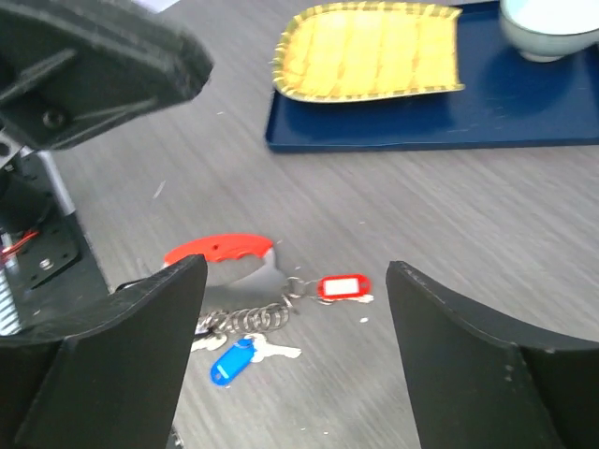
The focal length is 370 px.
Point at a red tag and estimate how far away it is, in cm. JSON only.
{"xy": [346, 285], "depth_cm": 33.8}
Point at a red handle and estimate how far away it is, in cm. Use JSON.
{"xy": [223, 247], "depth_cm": 37.9}
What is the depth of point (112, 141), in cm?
48.3
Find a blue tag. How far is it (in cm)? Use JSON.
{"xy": [238, 357], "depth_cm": 32.9}
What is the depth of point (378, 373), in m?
0.304
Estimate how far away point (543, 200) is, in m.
0.339
